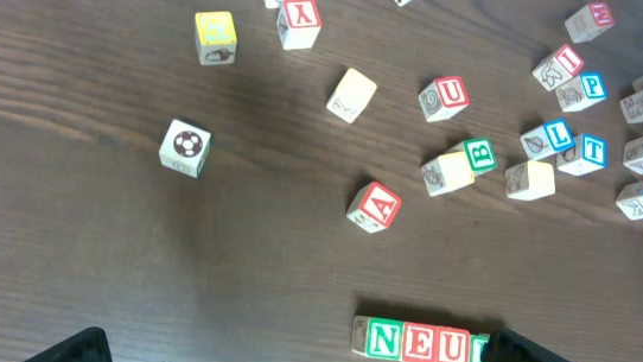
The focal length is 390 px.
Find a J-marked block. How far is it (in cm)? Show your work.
Position in the image: (184, 150)
Edge pixels: (176, 170), (193, 126)
Size in the image = √((193 − 176)² + (170 − 126)²) = 47 px
Actual size ≈ 3.7 cm
Distance from the camera = focal length × actual size / size in the image = 390 × 3.7 / 47 = 30.7 cm
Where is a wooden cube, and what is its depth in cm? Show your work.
Position in the image: (529, 177)
Edge pixels: (530, 160), (530, 199)
Size in the image = 199 − 160 = 39 px
Actual size ≈ 3.8 cm
Distance from the camera = focal length × actual size / size in the image = 390 × 3.8 / 39 = 38.0 cm
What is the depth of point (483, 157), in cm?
35.1
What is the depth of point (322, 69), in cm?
36.6
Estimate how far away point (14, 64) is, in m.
0.30
